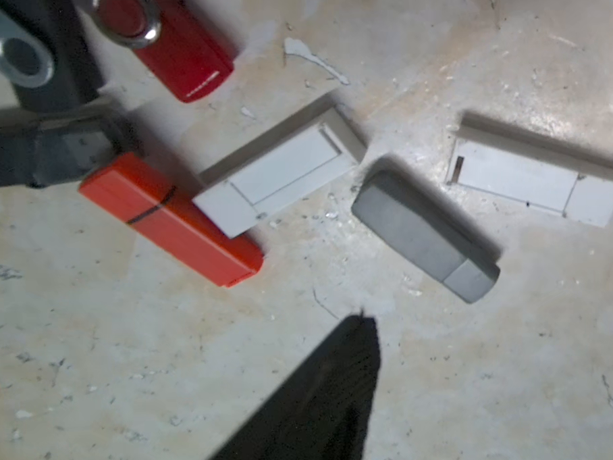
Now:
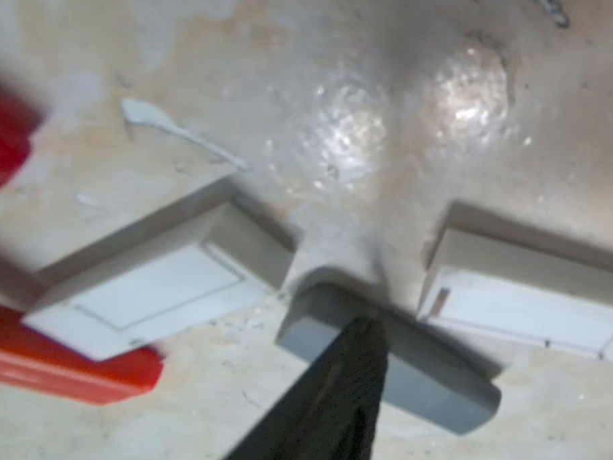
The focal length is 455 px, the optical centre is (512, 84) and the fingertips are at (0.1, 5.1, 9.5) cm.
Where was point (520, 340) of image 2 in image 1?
[509, 202]
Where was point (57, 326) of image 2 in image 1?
[213, 206]
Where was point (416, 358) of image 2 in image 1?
[440, 225]
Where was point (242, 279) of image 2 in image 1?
[339, 154]
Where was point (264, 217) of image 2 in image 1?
[352, 120]
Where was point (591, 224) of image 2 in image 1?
[549, 115]
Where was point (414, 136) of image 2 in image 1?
[444, 56]
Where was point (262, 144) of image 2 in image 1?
[358, 65]
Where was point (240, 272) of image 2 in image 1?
[338, 147]
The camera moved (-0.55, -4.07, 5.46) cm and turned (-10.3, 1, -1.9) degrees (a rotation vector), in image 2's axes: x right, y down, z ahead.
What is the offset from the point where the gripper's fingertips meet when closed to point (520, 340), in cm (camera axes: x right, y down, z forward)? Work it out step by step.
In image 1: (509, 202)
Lens distortion: small
With the camera's turn undone = (509, 202) rotated by (10.3, -1, 1.9) degrees = (499, 117)
Shift in y = 117 − 340 = -223 px
Pixels from centre = 117 − 84 = 33 px
Depth = (focal length × move down − pixels from centre × move ahead) / shift = (455 × (-4.07) − 33 × 5.46) / (-223) = (-1851.85 − 180.18) / (-223) = -2032.03 / (-223) = 9.1 cm
Right of the camera ≈ 0.1 cm
Down from the camera ≈ 4.8 cm
From the fingertips = (right, down, depth) − fingertips = (0.1, 4.8, 9.1) − (0.1, 5.1, 9.5) = (0.0, -0.3, -0.4) cm
Between the fingers? yes
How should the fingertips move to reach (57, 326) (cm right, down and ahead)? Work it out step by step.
In image 1: (213, 206)
Lens distortion: small
With the camera's turn undone = (213, 206) rotated by (10.3, -1, 1.9) degrees = (208, 113)
Shift in y = 113 − 326 = -213 px
Pixels from centre = 113 − 84 = 29 px
Depth = (focal length × move down − pixels from centre × move ahead) / shift = (455 × (-4.07) − 29 × 5.46) / (-213) = (-1851.85 − 158.34) / (-213) = -2010.19 / (-213) = 9.4 cm
Right of the camera ≈ -9.5 cm
Down from the camera ≈ 4.7 cm
From the fingertips = (right, down, depth) − fingertips = (-9.5, 4.7, 9.4) − (0.1, 5.1, 9.5) = (-9.6, -0.4, -0.1) cm
Between the fingers? no
